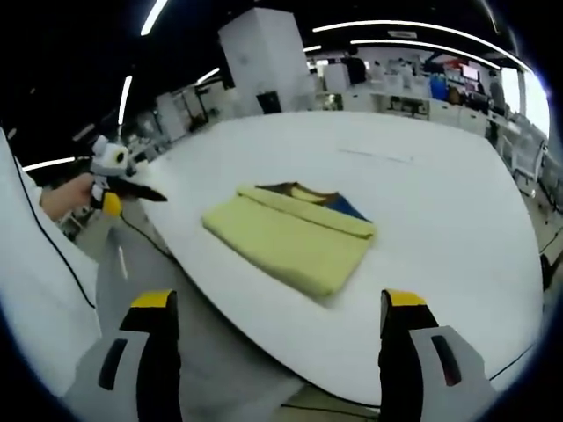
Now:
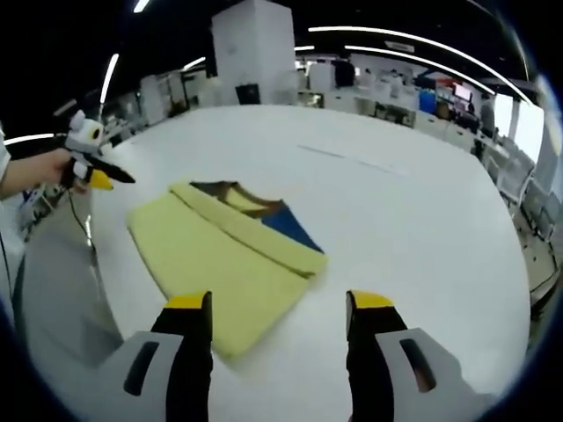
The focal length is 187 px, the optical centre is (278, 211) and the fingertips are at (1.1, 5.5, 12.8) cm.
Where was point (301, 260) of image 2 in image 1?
[361, 229]
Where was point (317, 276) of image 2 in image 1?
[374, 237]
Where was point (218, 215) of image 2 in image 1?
[293, 207]
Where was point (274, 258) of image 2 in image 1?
[342, 230]
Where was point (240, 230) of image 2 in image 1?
[314, 215]
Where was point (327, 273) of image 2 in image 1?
[379, 237]
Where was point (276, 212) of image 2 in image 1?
[335, 200]
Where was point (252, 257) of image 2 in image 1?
[327, 231]
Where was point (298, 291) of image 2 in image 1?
[363, 248]
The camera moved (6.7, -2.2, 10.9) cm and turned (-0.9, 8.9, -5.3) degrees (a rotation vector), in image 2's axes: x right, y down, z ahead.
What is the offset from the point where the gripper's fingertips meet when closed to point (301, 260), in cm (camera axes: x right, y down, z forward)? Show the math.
Match in image 1: (361, 229)
Lens distortion: small
Corrected for the turn = (361, 229) rotated by (0.9, -8.9, 5.3) degrees = (326, 231)
Disparity in y = 231 − 260 = -29 px
Pixels from centre = 231 − 211 = 20 px
Depth = (focal length × move down − pixels from centre × move ahead) / disparity = (187 × (-2.2) − 20 × 10.9) / (-29) = (-411.4 − 218) / (-29) = -629.4 / (-29) = 21.7 cm
Right of the camera = (x − centre x) × depth / focal length = (301 − 278) × 21.7 / 187 = 2.7 cm
Down from the camera = (y − centre y) × depth / focal length = (260 − 211) × 21.7 / 187 = 5.7 cm
Offset = (right, down, depth) − fingertips = (2.7, 5.7, 21.7) − (1.1, 5.5, 12.8) = (1.6, 0.2, 8.9) cm
Between the fingers? no
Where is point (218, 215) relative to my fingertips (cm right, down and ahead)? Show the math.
Match in image 1: (293, 207)
Lens distortion: small
Corrected for the turn = (293, 207) rotated by (0.9, -8.9, 5.3) degrees = (264, 204)
Disparity in x = 264 − 218 = 46 px
Pixels from centre = 264 − 278 = -14 px
Depth = (focal length × move right − pixels from centre × move ahead) / disparity = (187 × 6.7 − (-14) × 10.9) / 46 = (1252.9 − (-152.6)) / 46 = 1405.5 / 46 = 30.6 cm
Right of the camera ≈ -10.2 cm
Down from the camera ≈ 0.7 cm
Offset = (right, down, depth) − fingertips = (-10.2, 0.7, 30.6) − (1.1, 5.5, 12.8) = (-11.3, -4.8, 17.8) cm
Between the fingers? no
